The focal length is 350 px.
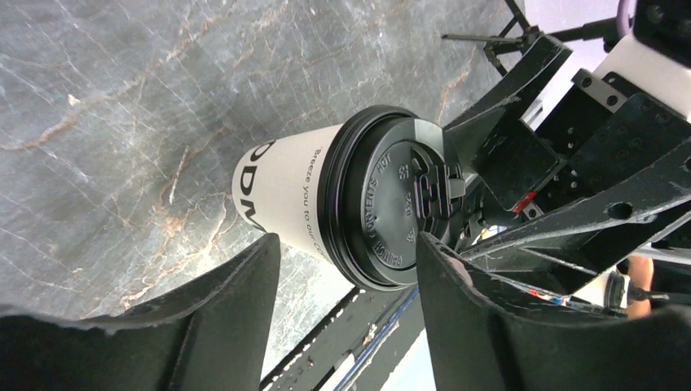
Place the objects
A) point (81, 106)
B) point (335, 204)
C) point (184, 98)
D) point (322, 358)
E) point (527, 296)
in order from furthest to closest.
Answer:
1. point (322, 358)
2. point (184, 98)
3. point (81, 106)
4. point (335, 204)
5. point (527, 296)

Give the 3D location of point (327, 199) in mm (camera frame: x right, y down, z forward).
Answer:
(-9, 1, 144)

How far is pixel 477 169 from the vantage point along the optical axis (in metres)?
0.253

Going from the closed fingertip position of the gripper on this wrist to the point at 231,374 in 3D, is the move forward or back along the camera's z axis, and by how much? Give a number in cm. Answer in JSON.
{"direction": "back", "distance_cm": 6.5}

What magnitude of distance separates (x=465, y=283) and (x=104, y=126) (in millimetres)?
185

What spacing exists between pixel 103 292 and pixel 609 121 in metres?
0.282

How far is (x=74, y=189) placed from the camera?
169 millimetres

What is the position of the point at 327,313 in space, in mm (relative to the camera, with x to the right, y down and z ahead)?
(-20, 100, 301)

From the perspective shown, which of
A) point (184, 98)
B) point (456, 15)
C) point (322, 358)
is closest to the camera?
point (184, 98)

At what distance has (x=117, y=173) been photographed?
0.181 m

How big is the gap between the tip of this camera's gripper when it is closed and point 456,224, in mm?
71

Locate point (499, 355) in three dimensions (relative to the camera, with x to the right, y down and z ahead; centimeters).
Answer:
(2.7, 2.9, 6.3)

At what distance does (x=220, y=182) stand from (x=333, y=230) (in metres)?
0.112

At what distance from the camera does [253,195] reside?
0.638ft

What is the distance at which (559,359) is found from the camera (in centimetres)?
4.9

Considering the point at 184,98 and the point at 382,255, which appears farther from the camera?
the point at 184,98

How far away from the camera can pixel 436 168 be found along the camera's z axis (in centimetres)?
17.7

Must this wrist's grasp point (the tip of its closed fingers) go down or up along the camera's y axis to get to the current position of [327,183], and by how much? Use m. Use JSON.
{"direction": "up", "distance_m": 0.024}

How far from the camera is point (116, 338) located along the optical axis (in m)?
0.044

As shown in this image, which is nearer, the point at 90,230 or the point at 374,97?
the point at 90,230

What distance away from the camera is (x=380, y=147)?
0.475ft

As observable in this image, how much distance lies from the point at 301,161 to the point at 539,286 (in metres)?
0.146

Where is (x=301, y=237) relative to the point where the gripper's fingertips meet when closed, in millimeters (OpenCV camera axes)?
(-21, 0, 15)

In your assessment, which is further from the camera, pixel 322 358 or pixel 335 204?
pixel 322 358

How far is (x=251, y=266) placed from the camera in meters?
0.104
